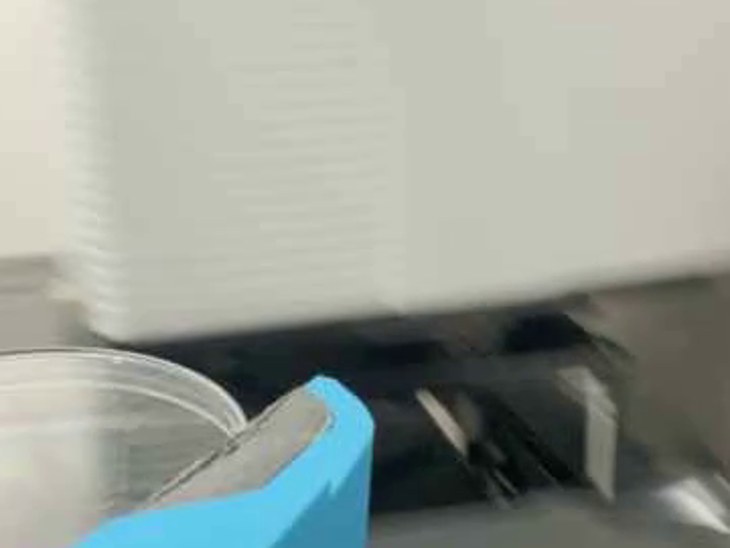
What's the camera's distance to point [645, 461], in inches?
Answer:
20.1 in
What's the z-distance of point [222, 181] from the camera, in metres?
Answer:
0.373 m
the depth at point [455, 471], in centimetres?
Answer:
76.5 cm
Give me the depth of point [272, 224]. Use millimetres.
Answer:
383 mm
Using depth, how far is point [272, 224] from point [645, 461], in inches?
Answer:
10.3 in
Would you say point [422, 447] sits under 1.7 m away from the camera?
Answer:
Yes
